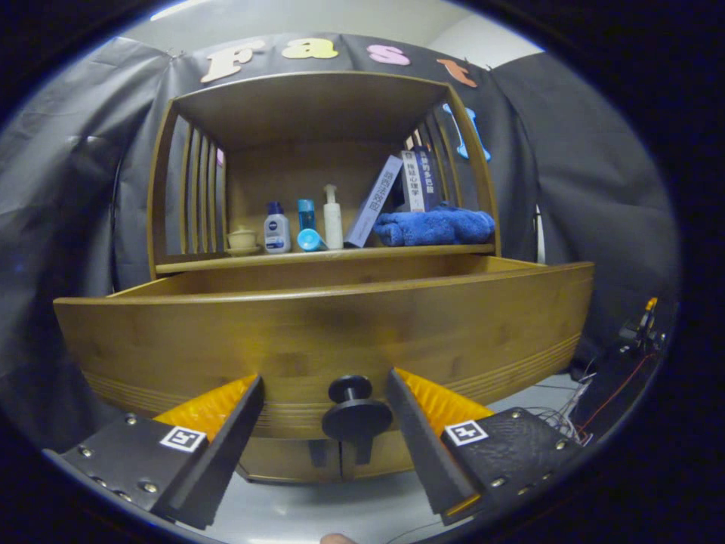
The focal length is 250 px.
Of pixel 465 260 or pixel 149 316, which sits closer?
pixel 149 316

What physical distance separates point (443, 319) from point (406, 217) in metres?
0.234

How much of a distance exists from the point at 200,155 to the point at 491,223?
585 mm

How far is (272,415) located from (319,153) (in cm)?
70.9

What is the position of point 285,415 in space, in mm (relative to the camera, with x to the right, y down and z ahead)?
(-51, 117, 140)

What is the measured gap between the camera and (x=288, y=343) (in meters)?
0.136

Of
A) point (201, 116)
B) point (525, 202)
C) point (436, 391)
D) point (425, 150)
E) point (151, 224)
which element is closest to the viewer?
point (436, 391)

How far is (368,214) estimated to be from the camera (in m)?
0.504

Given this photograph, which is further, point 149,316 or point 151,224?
point 151,224

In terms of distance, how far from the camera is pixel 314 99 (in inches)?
15.32

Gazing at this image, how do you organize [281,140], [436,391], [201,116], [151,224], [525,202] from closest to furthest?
1. [436,391]
2. [151,224]
3. [201,116]
4. [281,140]
5. [525,202]

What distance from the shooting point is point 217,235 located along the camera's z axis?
54.7 cm

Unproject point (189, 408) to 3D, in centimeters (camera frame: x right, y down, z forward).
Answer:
(-7.8, 7.4, 7.8)

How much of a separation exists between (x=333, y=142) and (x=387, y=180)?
28.0cm

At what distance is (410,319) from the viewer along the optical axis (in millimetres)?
149

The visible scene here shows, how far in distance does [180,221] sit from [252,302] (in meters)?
0.372

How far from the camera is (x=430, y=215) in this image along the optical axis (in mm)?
344

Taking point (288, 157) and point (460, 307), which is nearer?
point (460, 307)

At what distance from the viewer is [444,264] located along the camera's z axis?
1.418ft

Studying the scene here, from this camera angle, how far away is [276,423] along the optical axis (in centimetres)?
13.9

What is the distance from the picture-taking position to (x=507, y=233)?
2.776ft

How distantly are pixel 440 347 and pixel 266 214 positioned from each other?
605 millimetres

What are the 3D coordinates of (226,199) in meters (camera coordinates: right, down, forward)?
(-0.367, -0.237, 0.586)
